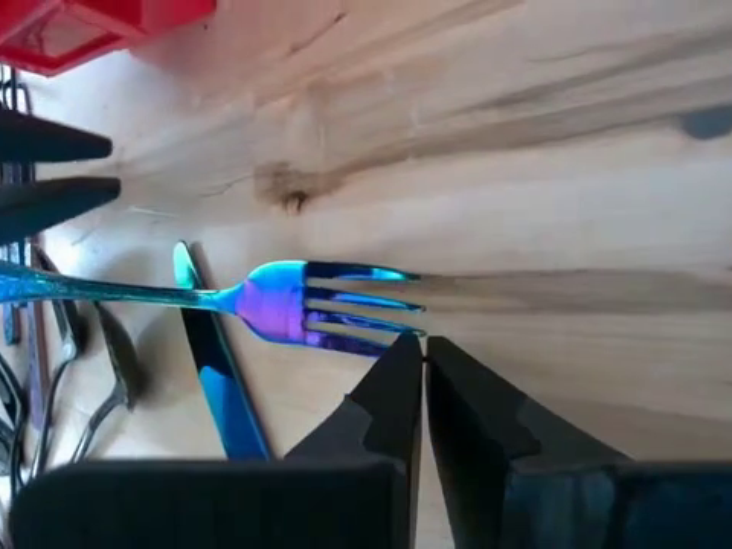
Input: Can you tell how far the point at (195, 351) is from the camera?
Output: It's roughly 0.185 metres from the lens.
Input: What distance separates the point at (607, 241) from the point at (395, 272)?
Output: Close to 0.050 metres.
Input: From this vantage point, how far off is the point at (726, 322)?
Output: 0.079 metres, roughly.
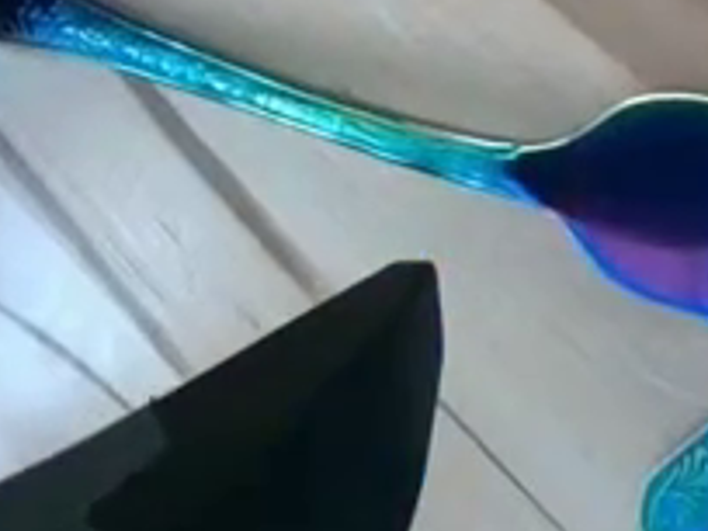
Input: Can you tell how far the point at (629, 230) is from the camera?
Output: It's roughly 0.115 metres from the lens.
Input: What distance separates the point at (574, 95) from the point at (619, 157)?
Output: Close to 0.010 metres.
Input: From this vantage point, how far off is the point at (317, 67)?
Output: 0.145 metres, roughly.
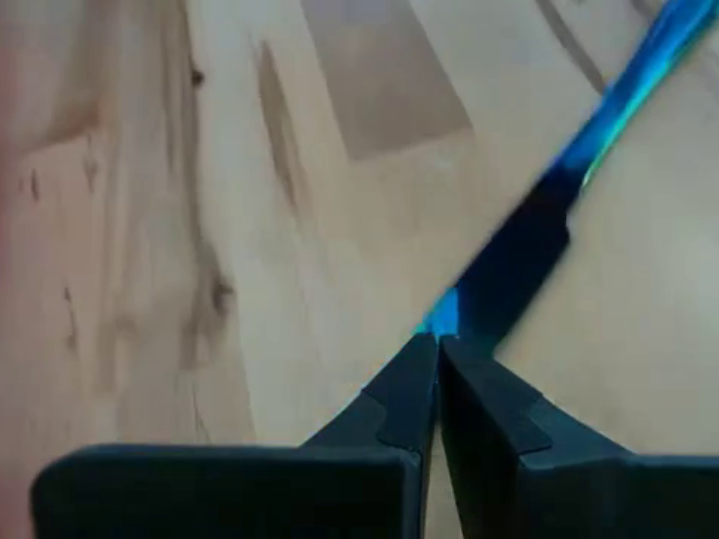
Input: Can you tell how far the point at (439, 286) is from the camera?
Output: It's roughly 0.138 metres from the lens.
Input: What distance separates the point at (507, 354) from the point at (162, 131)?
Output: Close to 0.166 metres.
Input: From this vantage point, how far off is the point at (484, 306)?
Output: 0.132 metres, roughly.
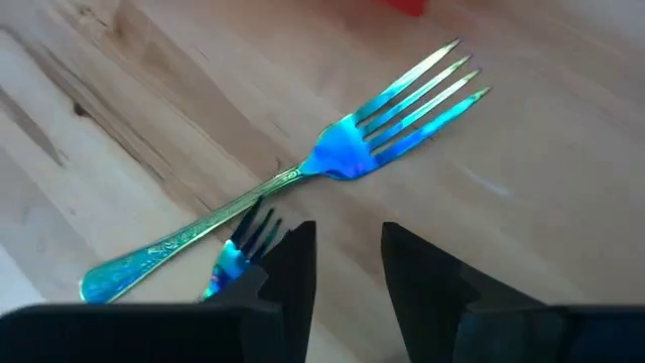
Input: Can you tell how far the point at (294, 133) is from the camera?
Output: It's roughly 0.138 metres from the lens.
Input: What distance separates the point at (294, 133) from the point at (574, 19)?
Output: Close to 0.105 metres.
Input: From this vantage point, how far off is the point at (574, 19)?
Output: 0.107 metres, roughly.
